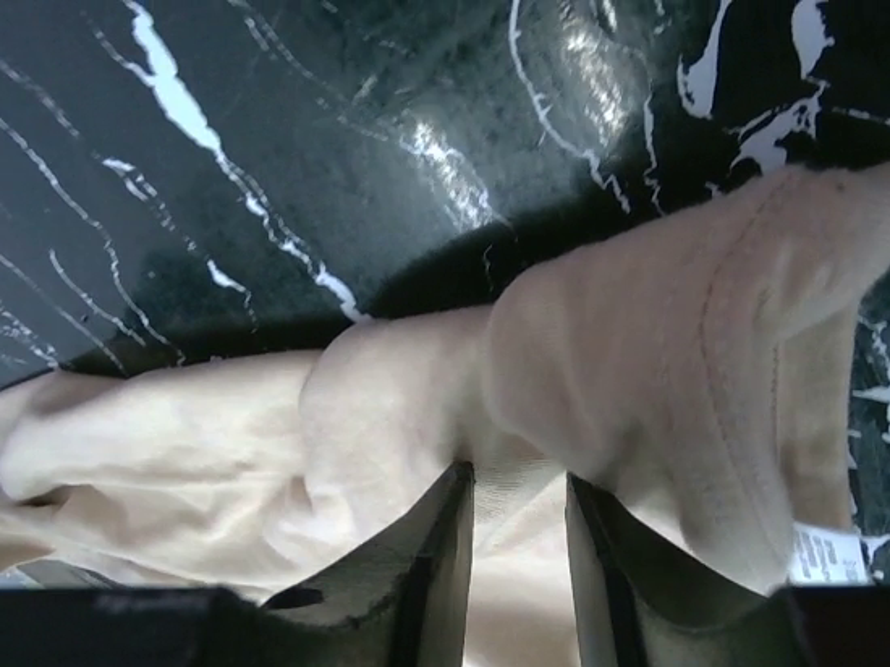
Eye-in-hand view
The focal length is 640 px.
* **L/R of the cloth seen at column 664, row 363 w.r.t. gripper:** right
